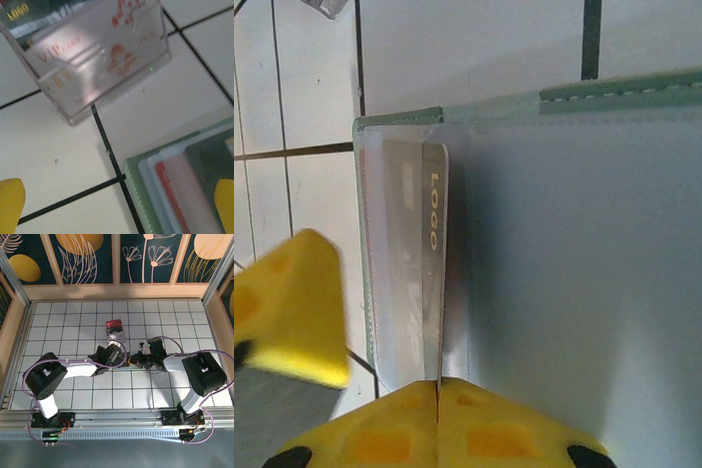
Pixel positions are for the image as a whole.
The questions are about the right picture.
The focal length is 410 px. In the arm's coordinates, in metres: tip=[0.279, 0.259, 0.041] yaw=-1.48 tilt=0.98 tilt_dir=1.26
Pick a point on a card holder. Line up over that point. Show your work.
Card holder: pixel (615, 257)
Going straight down, the gripper lands at: (524, 369)
Error right in the picture ≈ 0.024 m
Error up in the picture ≈ 0.033 m
Picture right, in the arm's axes = (cos(yaw), sin(yaw)) = (cos(-1.48), sin(-1.48)) = (0.091, -0.996)
Picture up, in the arm's axes = (-sin(yaw), cos(yaw)) = (0.996, 0.091)
Move = error right × picture right + error up × picture up = 0.024 × (0.091, -0.996) + 0.033 × (0.996, 0.091) = (0.035, -0.021) m
Target = tip + move = (0.279, 0.259) + (0.035, -0.021) = (0.314, 0.238) m
Distance to move = √(0.035² + (-0.021)²) = 0.041 m
Lined up before moving (within 0.02 m)? 0.041 ≥ 0.02, so no
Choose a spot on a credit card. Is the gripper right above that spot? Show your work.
Credit card: pixel (433, 221)
Going straight down, the gripper lands at: (524, 369)
Error right in the picture ≈ -0.028 m
Error up in the picture ≈ 0.040 m
Picture right, in the arm's axes = (cos(yaw), sin(yaw)) = (cos(-1.48), sin(-1.48)) = (0.091, -0.996)
Picture up, in the arm's axes = (-sin(yaw), cos(yaw)) = (0.996, 0.091)
Move = error right × picture right + error up × picture up = -0.028 × (0.091, -0.996) + 0.040 × (0.996, 0.091) = (0.037, 0.032) m
Target = tip + move = (0.279, 0.259) + (0.037, 0.032) = (0.316, 0.291) m
Distance to move = √(0.037² + 0.032²) = 0.049 m
Lined up (within 0.02 m)? 0.049 ≥ 0.02, so no
